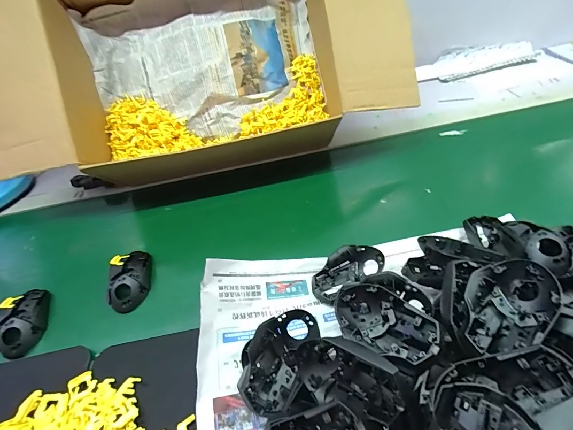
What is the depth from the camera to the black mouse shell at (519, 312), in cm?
32.2
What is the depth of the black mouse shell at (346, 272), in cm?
47.7
